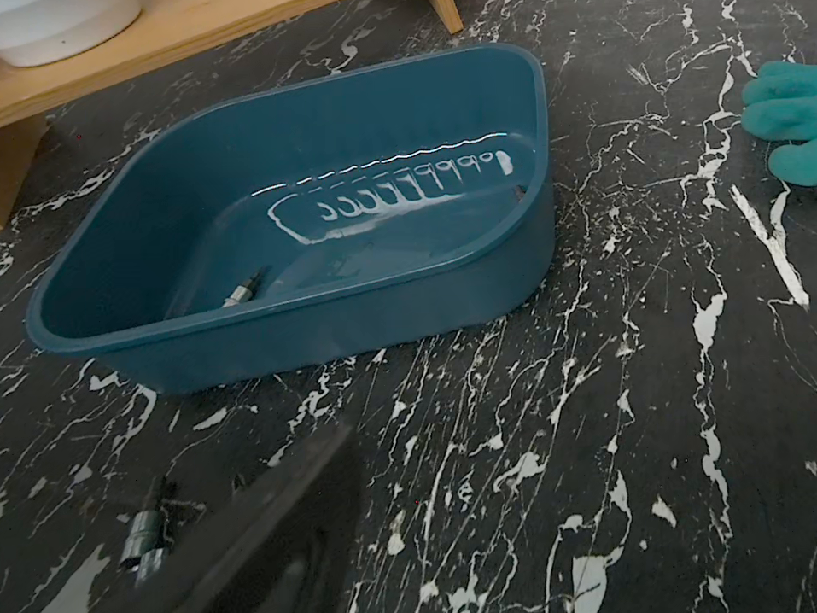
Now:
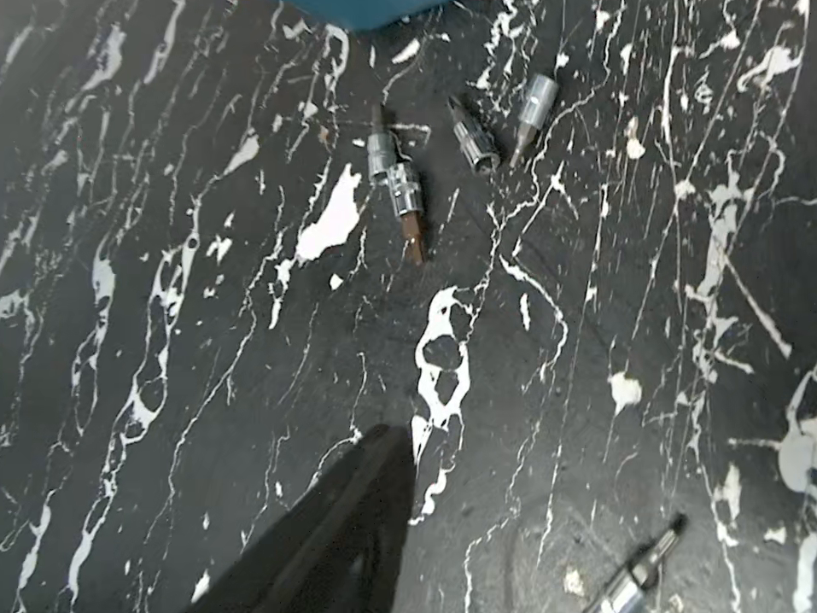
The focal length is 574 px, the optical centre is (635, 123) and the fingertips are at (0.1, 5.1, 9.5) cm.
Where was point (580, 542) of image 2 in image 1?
out of view
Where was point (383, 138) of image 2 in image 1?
[152, 516]
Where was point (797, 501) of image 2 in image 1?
out of view
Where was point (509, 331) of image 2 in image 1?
out of view
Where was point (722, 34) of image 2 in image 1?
[491, 435]
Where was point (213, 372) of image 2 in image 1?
out of view
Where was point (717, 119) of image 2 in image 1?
[471, 517]
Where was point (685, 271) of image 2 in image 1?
out of view
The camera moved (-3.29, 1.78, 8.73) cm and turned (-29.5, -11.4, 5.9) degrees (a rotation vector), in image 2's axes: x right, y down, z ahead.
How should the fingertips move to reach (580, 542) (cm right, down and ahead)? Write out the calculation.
In image 1: out of view, so can't triangulate
Estimated depth ~ 17.0 cm
Right of the camera ~ -1.6 cm
Down from the camera ~ 11.6 cm
From the fingertips = (right, down, depth) - fingertips = (-1.6, 11.6, 17.0) - (0.1, 5.1, 9.5) = (-1.7, 6.5, 7.5) cm
Between the fingers? no
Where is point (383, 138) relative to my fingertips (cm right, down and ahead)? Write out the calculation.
In image 1: (152, 516)
Lens distortion: small, but non-square pixels can throw off triangulation
Estimated depth ~ 24.0 cm
Right of the camera = (x - centre x) * depth / focal length = (383 - 635) * 24.0 / 574 = -10.5 cm
Down from the camera = (y - centre y) * depth / focal length = (138 - 123) * 24.0 / 574 = 0.6 cm
From the fingertips = (right, down, depth) - fingertips = (-10.5, 0.6, 24.0) - (0.1, 5.1, 9.5) = (-10.6, -4.5, 14.5) cm
Between the fingers? no
